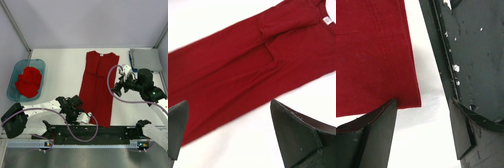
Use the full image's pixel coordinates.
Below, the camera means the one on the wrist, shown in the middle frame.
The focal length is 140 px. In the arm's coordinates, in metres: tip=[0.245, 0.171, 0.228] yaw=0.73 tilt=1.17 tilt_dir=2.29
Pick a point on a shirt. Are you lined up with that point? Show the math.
Shirt: pixel (237, 70)
Where the gripper would land, going straight down: (228, 117)
Gap right in the image ≈ 0.023 m
Gap up in the image ≈ 0.129 m
Image right, in the arm's axes = (cos(yaw), sin(yaw)) = (cos(0.73), sin(0.73)) = (0.745, 0.667)
Image up, in the arm's axes = (-sin(yaw), cos(yaw)) = (-0.667, 0.745)
Move = gap right × image right + gap up × image up = 0.023 × (0.745, 0.667) + 0.129 × (-0.667, 0.745) = (-0.069, 0.111) m
Goal = tip + move = (0.245, 0.171) + (-0.069, 0.111) = (0.176, 0.282) m
Length of the move = √((-0.069)² + 0.111²) = 0.131 m
Lined up (within 0.02 m)? 0.131 ≥ 0.02, so no
